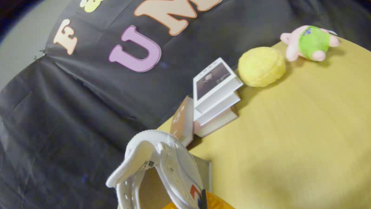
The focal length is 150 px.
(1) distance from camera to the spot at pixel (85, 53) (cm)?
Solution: approximately 87.3 centimeters
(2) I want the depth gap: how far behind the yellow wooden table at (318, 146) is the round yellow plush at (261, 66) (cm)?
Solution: approximately 20.0 centimeters
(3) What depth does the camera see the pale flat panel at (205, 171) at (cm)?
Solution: approximately 36.7 centimeters
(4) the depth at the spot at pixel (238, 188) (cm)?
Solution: approximately 28.3 centimeters
